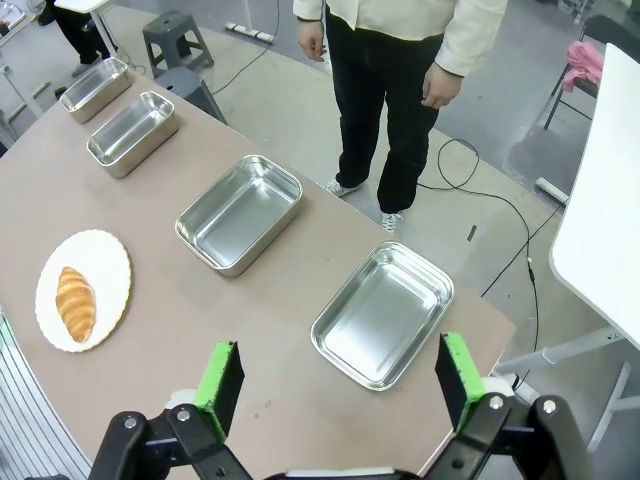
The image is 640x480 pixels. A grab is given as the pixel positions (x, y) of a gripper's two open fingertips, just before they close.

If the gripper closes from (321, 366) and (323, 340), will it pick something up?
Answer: No

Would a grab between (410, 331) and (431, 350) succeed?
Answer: Yes

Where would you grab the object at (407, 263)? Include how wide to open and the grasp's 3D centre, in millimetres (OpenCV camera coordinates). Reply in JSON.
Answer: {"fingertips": [[341, 267], [378, 286]], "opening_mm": 58, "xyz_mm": [55, 42, 505]}

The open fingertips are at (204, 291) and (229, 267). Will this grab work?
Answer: No

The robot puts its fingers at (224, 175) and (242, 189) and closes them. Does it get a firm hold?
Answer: Yes

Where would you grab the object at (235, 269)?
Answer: [[182, 263], [207, 242]]

